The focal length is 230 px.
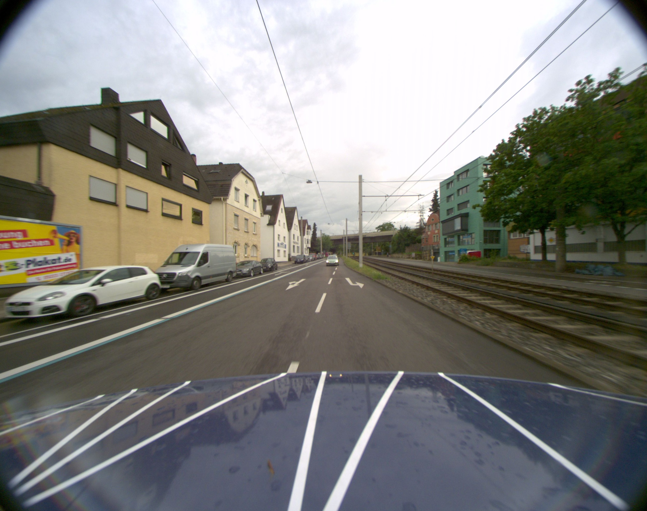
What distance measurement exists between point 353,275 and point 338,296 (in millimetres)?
8677

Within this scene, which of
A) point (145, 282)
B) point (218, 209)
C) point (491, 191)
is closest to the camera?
point (145, 282)

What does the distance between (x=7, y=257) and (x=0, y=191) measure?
2.58m

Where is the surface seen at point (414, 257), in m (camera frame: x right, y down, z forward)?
(23.28, -0.06, 58.70)

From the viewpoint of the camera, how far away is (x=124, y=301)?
817 centimetres

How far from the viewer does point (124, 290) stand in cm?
813

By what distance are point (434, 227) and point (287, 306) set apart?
63490 mm

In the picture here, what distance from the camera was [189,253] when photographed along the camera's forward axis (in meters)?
12.3

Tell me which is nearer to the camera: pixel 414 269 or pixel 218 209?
pixel 414 269

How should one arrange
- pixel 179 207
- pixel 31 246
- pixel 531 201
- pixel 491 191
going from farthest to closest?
pixel 491 191, pixel 531 201, pixel 179 207, pixel 31 246

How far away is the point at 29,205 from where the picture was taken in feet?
31.4

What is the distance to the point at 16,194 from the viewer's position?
30.1ft

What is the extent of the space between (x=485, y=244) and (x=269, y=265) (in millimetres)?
36835

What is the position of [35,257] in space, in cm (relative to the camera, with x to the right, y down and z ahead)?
(-1254, -4, 984)

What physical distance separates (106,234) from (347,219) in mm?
49904

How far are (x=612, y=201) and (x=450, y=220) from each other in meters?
31.8

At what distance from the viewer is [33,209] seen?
970 cm

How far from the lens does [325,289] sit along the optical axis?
1097 centimetres

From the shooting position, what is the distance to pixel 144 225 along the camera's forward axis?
14.9 meters

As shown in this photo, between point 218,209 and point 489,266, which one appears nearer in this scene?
point 218,209

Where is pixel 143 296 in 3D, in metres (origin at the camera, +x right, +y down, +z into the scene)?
(-7.11, 1.51, 8.89)

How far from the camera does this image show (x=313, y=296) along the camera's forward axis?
373 inches

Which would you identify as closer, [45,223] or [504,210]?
[45,223]
